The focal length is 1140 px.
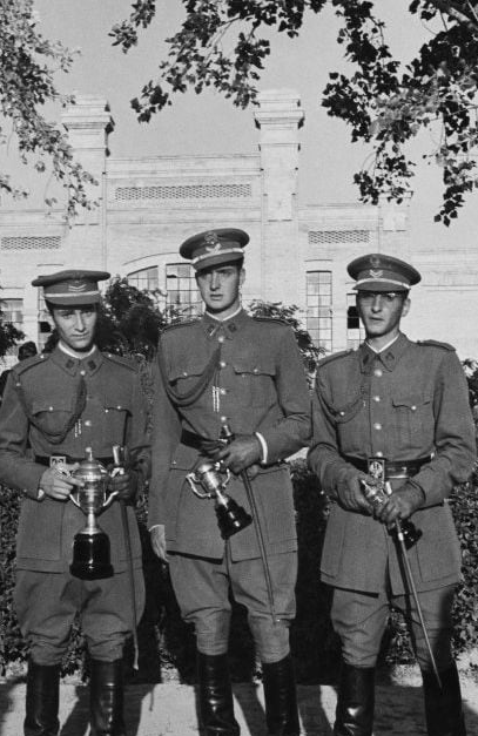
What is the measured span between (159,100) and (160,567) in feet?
17.9

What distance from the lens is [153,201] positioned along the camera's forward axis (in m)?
33.8

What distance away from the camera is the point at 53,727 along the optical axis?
4687mm

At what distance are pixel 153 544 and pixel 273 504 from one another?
1.76 feet

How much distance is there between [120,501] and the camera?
15.7 feet

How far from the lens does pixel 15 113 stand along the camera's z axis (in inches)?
475

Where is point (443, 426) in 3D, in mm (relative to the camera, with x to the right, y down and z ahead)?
(817, 235, 4565)

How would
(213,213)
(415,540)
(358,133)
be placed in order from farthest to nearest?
(213,213), (358,133), (415,540)

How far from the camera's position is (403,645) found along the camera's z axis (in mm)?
6845

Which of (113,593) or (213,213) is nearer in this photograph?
(113,593)

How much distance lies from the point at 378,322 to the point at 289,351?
16.8 inches

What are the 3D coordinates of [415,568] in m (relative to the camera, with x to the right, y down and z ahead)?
(0.69, 0.79, 4.48)

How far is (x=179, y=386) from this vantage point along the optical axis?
16.0 ft

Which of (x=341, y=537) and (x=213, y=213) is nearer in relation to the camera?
(x=341, y=537)

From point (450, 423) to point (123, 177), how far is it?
3023 centimetres

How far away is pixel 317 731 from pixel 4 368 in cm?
2667

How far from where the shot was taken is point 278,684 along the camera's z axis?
461 cm

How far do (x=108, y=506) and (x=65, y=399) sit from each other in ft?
1.58

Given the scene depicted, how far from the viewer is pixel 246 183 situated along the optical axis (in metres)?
33.6

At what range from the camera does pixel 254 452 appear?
459 centimetres

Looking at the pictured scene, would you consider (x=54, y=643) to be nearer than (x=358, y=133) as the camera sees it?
Yes

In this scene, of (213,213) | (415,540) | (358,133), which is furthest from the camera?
(213,213)

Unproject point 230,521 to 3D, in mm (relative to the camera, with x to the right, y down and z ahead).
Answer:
(-32, 608, 4507)
